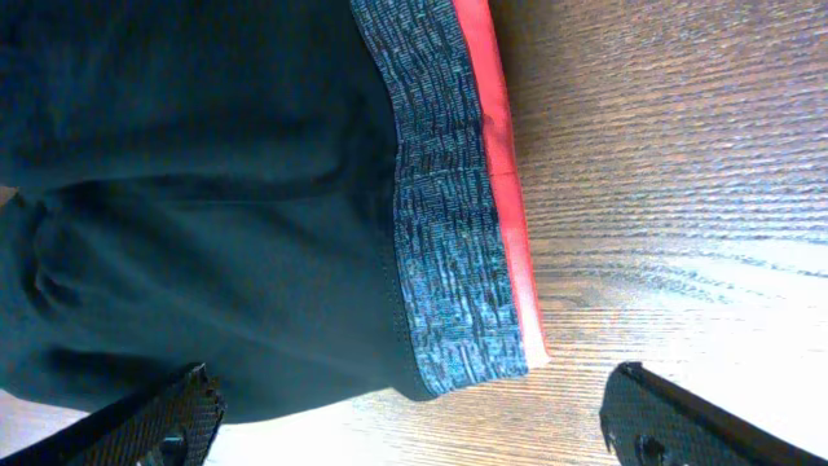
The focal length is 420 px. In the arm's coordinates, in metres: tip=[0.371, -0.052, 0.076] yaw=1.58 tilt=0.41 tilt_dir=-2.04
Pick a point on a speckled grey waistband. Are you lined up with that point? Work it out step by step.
Speckled grey waistband: pixel (463, 325)
Going straight down, the gripper lands at: (460, 307)
Offset right in the image ≈ 0.002 m
Offset up in the image ≈ -0.006 m
Image right, in the arm's axes = (cos(yaw), sin(yaw)) = (cos(1.58), sin(1.58)) = (-0.009, 1.000)
Image up, in the arm's axes = (-sin(yaw), cos(yaw)) = (-1.000, -0.009)
Move = offset right × image right + offset up × image up = 0.002 × (-0.009, 1.000) + (-0.006) × (-1.000, -0.009) = (0.006, 0.002) m
Goal = tip + move = (0.371, -0.052) + (0.006, 0.002) = (0.377, -0.050) m
Length of the move = √(0.006² + 0.002²) = 0.006 m
Lined up (within 0.02 m)? 0.006 < 0.02, so yes
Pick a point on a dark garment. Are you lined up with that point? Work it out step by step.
Dark garment: pixel (208, 225)
Going straight down, the gripper lands at: (460, 307)
Offset right in the image ≈ -0.124 m
Offset up in the image ≈ 0.012 m
Image right, in the arm's axes = (cos(yaw), sin(yaw)) = (cos(1.58), sin(1.58)) = (-0.009, 1.000)
Image up, in the arm's axes = (-sin(yaw), cos(yaw)) = (-1.000, -0.009)
Move = offset right × image right + offset up × image up = -0.124 × (-0.009, 1.000) + 0.012 × (-1.000, -0.009) = (-0.011, -0.124) m
Goal = tip + move = (0.371, -0.052) + (-0.011, -0.124) = (0.360, -0.176) m
Length of the move = √((-0.011)² + (-0.124)²) = 0.124 m
Lined up (within 0.02 m)? 0.124 ≥ 0.02, so no
